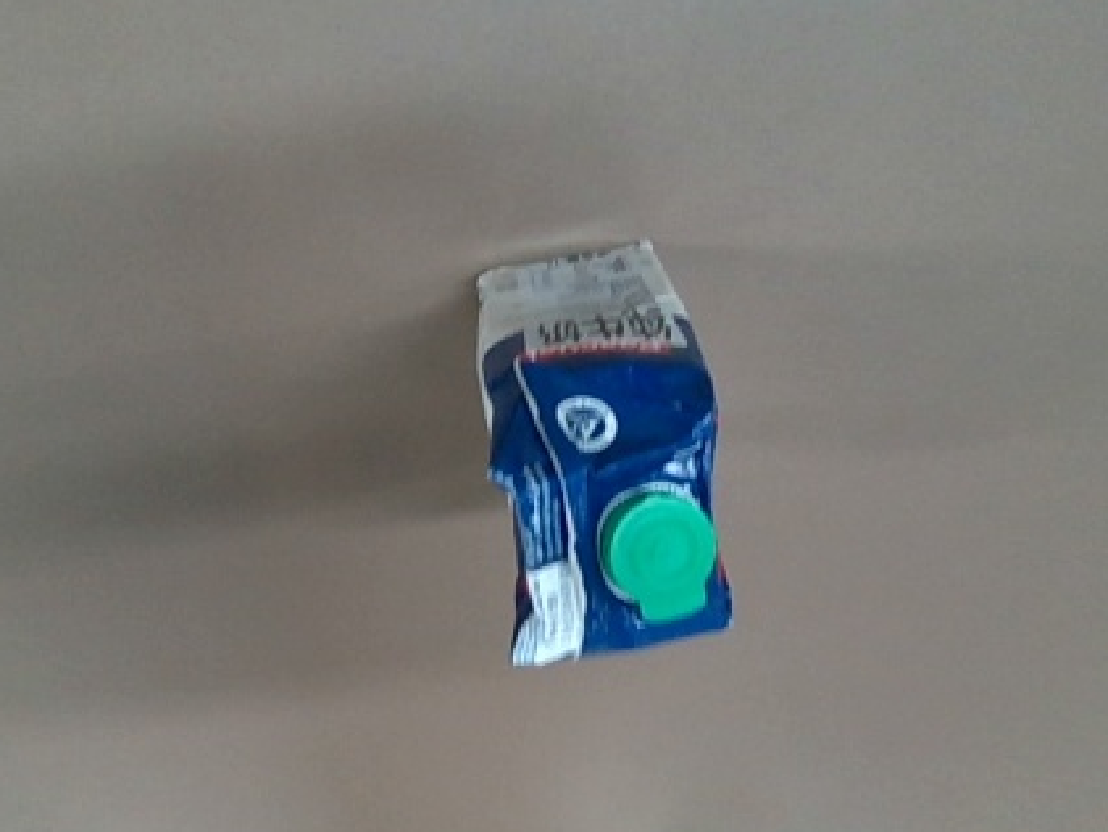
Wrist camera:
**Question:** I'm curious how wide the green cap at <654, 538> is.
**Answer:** 3.2 cm

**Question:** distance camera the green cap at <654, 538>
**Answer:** 28.2 cm

